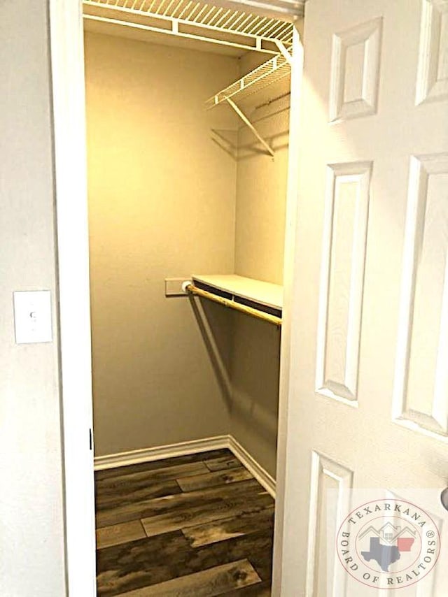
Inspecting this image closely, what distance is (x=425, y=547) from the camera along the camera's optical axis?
110cm

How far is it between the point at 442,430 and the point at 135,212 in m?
2.08

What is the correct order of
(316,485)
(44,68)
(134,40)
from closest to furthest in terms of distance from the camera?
(44,68), (316,485), (134,40)

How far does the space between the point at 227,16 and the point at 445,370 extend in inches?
72.3

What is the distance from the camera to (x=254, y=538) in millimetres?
2271

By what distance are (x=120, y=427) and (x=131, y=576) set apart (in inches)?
38.6

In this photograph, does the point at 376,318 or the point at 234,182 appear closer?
the point at 376,318

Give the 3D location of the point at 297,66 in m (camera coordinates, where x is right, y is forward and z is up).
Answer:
(0.21, 1.44, 0.66)

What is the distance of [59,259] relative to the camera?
113cm

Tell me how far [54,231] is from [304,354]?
2.40ft

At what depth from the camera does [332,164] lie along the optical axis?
1280 millimetres

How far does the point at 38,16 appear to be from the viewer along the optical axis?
106 centimetres

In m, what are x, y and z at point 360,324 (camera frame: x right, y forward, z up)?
(0.33, 1.22, -0.06)

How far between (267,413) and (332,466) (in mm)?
1377

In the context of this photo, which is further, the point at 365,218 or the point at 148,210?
the point at 148,210

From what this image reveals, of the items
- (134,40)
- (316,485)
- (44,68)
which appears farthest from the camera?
(134,40)

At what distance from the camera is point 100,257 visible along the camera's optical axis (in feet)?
8.91

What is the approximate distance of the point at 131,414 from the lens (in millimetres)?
2916

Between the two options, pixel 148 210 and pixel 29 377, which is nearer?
pixel 29 377

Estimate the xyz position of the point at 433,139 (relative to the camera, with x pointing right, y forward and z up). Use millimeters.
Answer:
(424, 1019, 322)

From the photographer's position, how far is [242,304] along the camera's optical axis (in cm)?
248

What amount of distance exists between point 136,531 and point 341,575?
127cm

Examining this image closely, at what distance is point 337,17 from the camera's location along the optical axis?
1.23m
